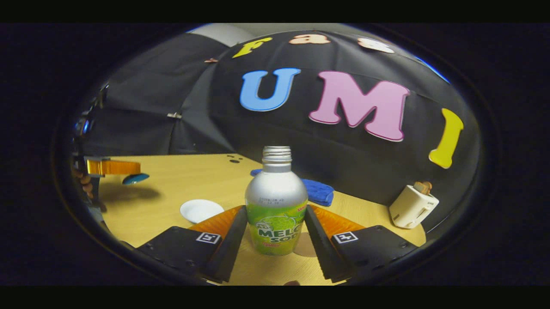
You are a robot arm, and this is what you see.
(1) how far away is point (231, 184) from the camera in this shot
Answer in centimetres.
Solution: Roughly 38.5 centimetres from the viewpoint.
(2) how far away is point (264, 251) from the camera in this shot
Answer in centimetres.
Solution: Roughly 12.5 centimetres from the viewpoint.
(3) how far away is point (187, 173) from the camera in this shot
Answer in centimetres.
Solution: Roughly 38.1 centimetres from the viewpoint.
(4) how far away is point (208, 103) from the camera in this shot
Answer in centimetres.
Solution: Roughly 57.2 centimetres from the viewpoint.
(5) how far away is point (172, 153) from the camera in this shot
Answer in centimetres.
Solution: Roughly 69.3 centimetres from the viewpoint.
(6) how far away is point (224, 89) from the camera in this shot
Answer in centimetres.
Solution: Roughly 54.5 centimetres from the viewpoint.
